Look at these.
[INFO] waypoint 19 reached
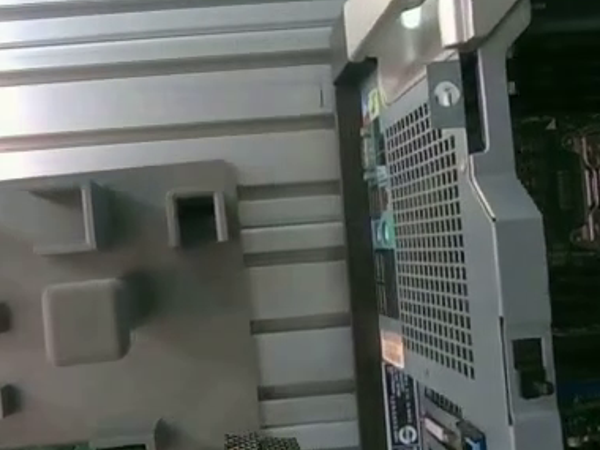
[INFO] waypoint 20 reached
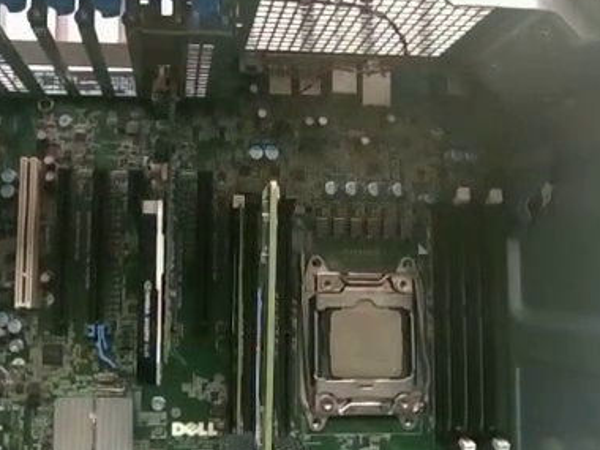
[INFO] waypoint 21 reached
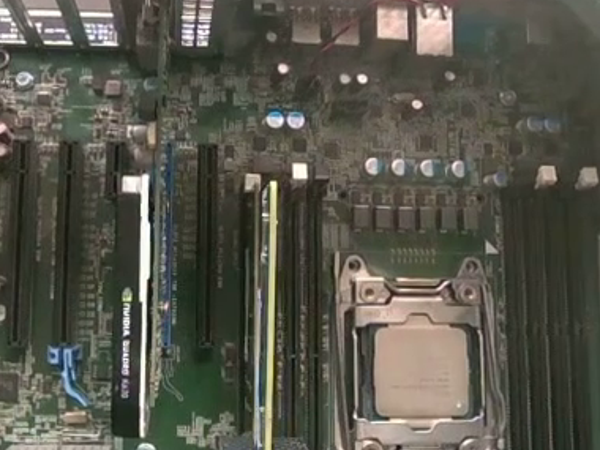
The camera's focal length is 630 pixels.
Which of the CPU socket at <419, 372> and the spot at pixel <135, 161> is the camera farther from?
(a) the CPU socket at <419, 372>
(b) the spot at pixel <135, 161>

(a) the CPU socket at <419, 372>

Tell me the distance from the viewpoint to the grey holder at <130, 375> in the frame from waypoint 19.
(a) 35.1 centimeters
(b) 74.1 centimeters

(a) 35.1 centimeters

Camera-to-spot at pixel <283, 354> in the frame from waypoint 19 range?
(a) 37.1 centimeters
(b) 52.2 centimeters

(a) 37.1 centimeters

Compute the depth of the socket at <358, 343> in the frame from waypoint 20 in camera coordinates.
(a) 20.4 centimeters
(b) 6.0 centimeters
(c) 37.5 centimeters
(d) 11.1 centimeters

(c) 37.5 centimeters

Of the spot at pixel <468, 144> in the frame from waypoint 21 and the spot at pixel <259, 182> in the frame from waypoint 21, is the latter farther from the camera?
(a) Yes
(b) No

(b) No

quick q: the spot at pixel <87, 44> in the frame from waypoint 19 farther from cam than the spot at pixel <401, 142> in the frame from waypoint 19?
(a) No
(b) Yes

(b) Yes

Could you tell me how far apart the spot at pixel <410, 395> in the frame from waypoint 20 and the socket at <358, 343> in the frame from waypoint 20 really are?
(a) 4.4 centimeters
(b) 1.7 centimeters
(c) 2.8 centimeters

(a) 4.4 centimeters

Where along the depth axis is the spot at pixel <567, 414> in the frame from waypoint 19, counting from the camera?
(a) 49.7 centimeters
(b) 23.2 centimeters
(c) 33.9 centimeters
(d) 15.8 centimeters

(c) 33.9 centimeters

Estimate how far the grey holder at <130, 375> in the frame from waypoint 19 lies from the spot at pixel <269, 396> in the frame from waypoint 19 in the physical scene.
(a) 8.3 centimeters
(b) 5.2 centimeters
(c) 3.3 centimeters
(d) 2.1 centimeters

(a) 8.3 centimeters

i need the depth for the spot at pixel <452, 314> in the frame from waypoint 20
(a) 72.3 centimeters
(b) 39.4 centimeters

(b) 39.4 centimeters

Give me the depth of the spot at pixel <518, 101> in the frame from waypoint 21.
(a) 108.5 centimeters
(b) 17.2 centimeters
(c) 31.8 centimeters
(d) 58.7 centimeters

(c) 31.8 centimeters

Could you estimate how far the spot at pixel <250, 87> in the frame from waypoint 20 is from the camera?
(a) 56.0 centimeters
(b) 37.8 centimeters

(b) 37.8 centimeters

